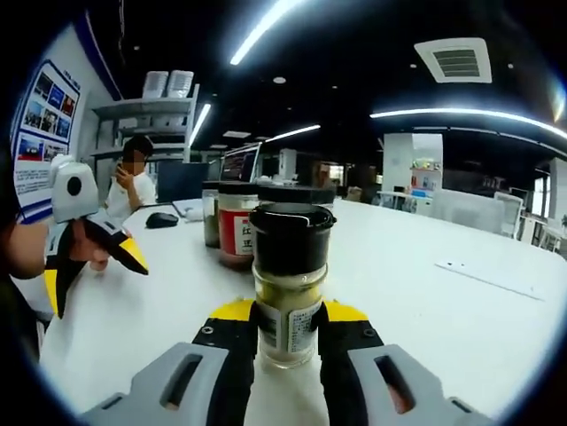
The image puts the computer mouse located at (161,219) at a depth of 16.3 inches.
The camera sees the small spice bottle located at (286,285) at a depth of 3.3 inches.
As the crow flies, the seated person located at (135,182) to the small spice bottle located at (286,285) is 52.0 inches.
The seated person located at (135,182) appears at a camera distance of 35.9 inches.
Of the point at (427,129) and the point at (378,303), the lower depth value goes to the point at (378,303).
Seen from the camera, the point at (170,257) lies at a depth of 10.5 inches.
